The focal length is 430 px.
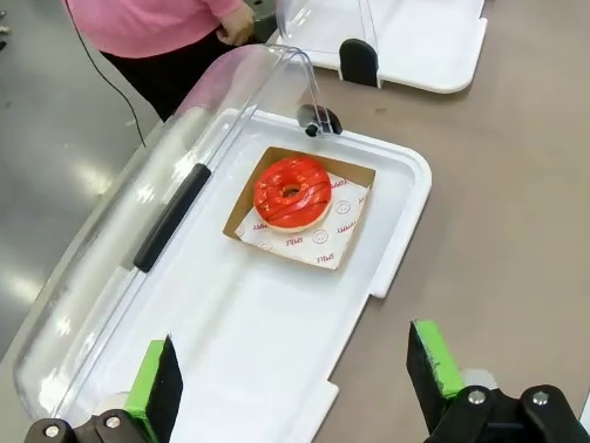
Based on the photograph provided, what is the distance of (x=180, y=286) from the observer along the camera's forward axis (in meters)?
0.495

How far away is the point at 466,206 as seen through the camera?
0.468 metres

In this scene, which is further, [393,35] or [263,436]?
[393,35]

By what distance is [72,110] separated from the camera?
2214 millimetres

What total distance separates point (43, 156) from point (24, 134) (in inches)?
14.19

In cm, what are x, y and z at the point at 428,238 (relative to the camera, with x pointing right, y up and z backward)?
(15.0, -2.0, -46.1)

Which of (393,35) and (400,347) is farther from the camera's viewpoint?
(393,35)

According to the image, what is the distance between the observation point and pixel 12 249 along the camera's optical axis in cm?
182.0

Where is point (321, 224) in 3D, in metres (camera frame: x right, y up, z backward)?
(0.031, -0.003, -0.485)

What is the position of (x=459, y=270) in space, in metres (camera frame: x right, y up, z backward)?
(0.179, -0.054, -0.438)

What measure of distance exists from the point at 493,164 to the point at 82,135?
7.109ft

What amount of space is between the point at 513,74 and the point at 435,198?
0.817ft

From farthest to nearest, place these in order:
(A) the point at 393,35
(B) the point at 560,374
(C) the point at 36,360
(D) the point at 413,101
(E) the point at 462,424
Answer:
1. (A) the point at 393,35
2. (D) the point at 413,101
3. (B) the point at 560,374
4. (C) the point at 36,360
5. (E) the point at 462,424

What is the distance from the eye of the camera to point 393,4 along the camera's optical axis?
2.119 ft

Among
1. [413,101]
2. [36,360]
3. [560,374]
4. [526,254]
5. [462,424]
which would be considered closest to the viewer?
[462,424]

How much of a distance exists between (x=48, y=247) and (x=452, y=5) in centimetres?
189.4

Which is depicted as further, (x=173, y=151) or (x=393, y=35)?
(x=393, y=35)

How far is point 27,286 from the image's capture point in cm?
169.3

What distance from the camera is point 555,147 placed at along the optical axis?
0.475m

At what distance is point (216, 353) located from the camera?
17.50 inches

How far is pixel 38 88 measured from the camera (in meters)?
2.437

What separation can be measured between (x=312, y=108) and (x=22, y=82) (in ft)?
9.849

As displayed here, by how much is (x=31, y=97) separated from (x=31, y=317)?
1.620 metres
